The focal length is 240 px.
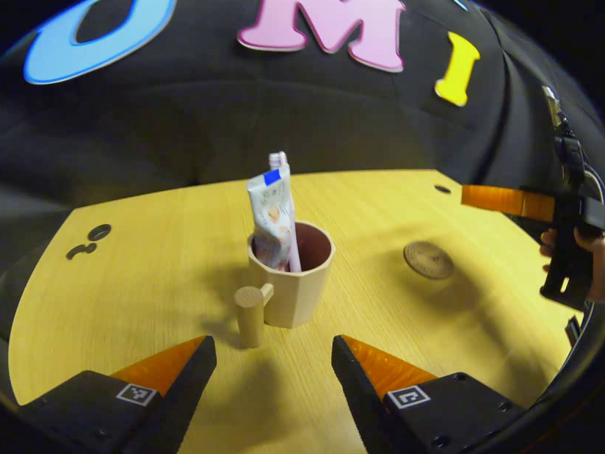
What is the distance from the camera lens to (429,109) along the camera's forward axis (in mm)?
466

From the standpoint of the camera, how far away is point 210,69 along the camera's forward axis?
27.1cm

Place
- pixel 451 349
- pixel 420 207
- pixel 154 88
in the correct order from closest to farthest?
pixel 451 349, pixel 154 88, pixel 420 207

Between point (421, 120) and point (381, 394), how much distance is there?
2.060ft

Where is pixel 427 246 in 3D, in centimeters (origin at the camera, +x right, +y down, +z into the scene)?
(21.9, 3.5, 36.8)

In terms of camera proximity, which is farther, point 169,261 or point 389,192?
point 389,192

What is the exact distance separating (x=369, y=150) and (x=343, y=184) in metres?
0.125

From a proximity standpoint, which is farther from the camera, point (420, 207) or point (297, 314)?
point (420, 207)

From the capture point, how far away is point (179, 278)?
26.2 cm

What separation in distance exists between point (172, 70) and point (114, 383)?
0.423 m

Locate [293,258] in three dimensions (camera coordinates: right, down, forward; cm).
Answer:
(-0.8, 3.2, 20.5)

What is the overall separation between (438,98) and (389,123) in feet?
0.615

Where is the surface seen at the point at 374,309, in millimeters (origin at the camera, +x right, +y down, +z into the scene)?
(90, 111, 259)

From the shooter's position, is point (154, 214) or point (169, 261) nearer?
point (169, 261)

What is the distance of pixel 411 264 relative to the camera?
328 mm

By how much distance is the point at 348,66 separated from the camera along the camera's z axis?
1.100 feet

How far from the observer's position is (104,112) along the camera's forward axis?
0.243 m

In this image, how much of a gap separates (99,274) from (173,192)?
0.254 m

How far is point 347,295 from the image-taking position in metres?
0.274

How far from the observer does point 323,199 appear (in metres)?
0.454

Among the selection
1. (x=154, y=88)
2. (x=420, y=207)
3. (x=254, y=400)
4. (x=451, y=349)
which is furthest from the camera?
(x=420, y=207)

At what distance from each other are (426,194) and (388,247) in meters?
0.293

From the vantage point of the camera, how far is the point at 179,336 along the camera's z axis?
19.7 centimetres
